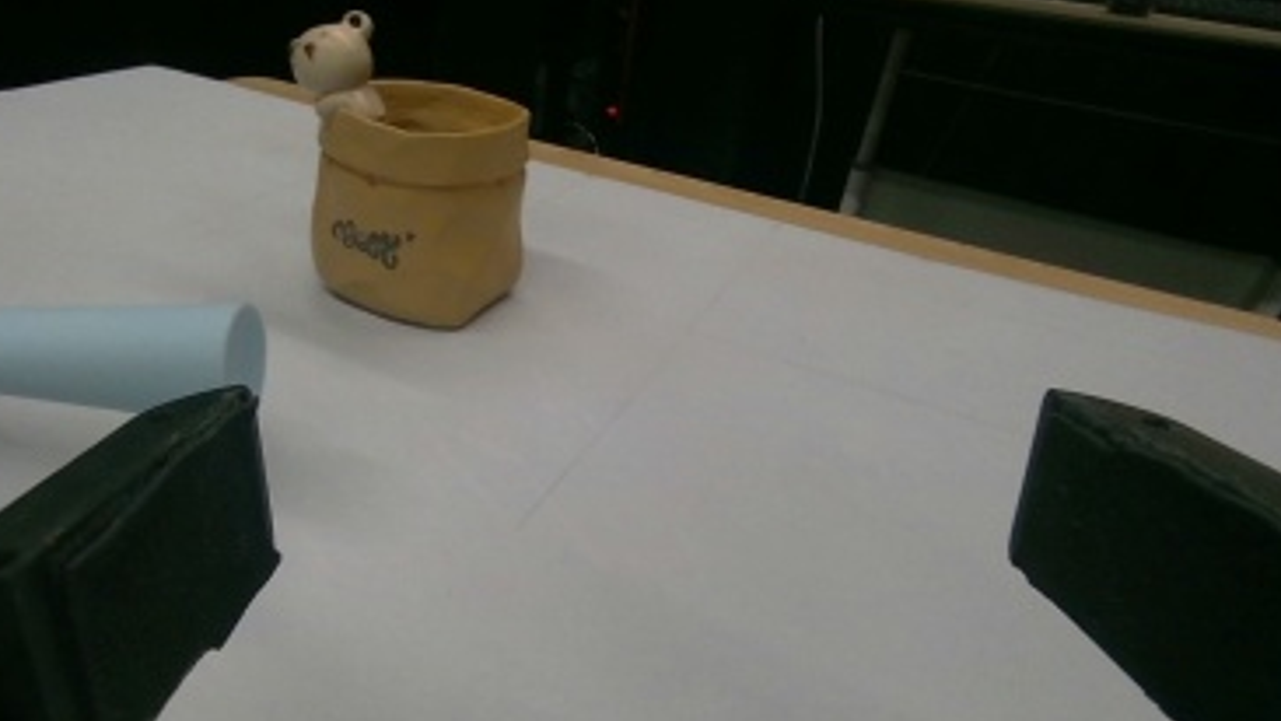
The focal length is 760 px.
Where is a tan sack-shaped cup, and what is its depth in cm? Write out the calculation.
Location: (414, 229)
Opposite edges: (317, 197), (520, 210)
Span in the image = √((520 - 317)² + (210 - 197)²) = 203 px
Physical span ≈ 7.6 cm
Distance = focal length · physical span / span in the image = 760 · 7.6 / 203 = 28.5 cm
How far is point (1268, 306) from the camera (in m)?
1.336
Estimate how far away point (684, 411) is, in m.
0.264
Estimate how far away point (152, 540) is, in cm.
6.7
